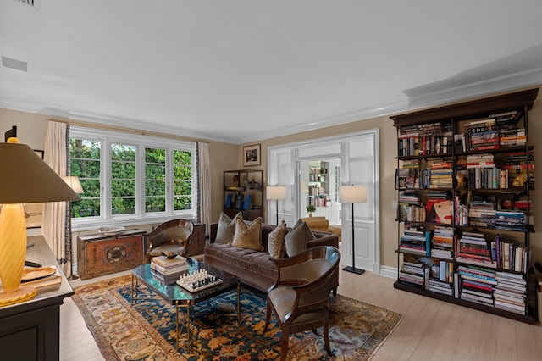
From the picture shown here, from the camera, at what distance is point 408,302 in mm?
3117

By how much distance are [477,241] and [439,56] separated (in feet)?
6.94

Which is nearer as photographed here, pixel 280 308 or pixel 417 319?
pixel 280 308

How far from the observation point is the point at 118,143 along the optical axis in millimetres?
4758

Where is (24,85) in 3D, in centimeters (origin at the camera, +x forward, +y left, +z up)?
(309, 299, 116)

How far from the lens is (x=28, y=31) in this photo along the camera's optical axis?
2016 mm

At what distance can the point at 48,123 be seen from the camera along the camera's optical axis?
392 cm

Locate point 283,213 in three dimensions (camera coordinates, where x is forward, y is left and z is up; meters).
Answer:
(5.70, -0.28, -0.73)

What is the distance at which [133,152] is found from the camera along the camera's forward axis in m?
4.97

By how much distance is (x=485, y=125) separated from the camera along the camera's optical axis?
2930 millimetres

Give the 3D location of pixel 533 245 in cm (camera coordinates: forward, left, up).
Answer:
(284, -294, -73)

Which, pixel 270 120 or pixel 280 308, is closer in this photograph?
pixel 280 308

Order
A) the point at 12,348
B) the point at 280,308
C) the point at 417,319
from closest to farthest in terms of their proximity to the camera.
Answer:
the point at 12,348 < the point at 280,308 < the point at 417,319

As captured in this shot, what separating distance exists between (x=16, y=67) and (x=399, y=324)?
470 centimetres

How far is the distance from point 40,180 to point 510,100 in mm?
3995

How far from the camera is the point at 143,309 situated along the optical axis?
9.52 feet

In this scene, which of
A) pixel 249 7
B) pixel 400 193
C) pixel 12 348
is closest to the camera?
pixel 12 348

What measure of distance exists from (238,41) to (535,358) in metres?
3.62

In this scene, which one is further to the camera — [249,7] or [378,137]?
[378,137]

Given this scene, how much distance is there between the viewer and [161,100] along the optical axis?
143 inches

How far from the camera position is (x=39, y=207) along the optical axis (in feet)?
12.5

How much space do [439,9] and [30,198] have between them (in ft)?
8.61

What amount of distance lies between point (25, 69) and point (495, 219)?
5.29m
